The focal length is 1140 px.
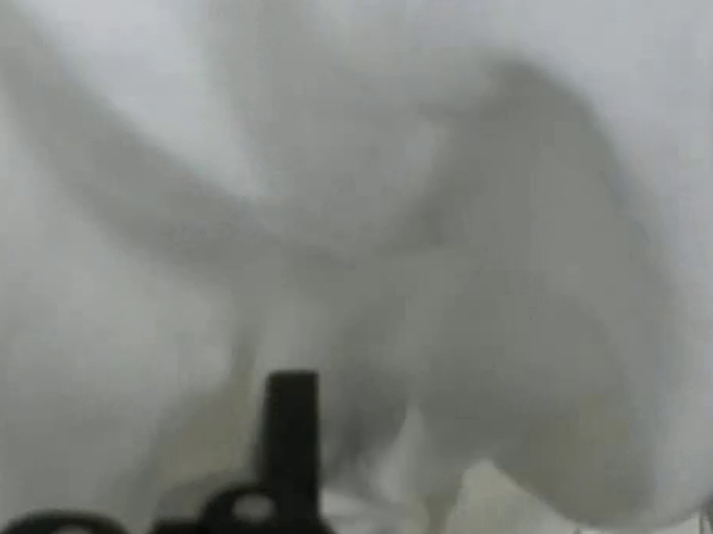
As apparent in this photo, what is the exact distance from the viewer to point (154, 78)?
15.2cm

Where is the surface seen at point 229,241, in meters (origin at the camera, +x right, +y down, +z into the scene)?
(-0.018, -0.004, 0.164)

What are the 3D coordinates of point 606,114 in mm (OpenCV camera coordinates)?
(30, -19, 142)

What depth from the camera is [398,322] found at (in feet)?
0.56

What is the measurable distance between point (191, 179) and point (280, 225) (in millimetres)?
15

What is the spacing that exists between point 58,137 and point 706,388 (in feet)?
0.30

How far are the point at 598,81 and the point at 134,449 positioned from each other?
3.33 inches

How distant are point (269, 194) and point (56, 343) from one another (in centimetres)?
3.8

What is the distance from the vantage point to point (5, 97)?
0.500 ft

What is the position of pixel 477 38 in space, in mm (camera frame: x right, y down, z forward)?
(15, -28, 144)

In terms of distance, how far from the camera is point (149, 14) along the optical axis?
0.15m

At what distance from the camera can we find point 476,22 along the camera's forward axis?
0.473 ft

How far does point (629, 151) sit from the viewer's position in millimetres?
142

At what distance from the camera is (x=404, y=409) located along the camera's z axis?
17.3 centimetres

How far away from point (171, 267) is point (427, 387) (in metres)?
0.04

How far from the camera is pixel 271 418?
0.15 m

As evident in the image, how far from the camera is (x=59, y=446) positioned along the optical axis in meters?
0.17
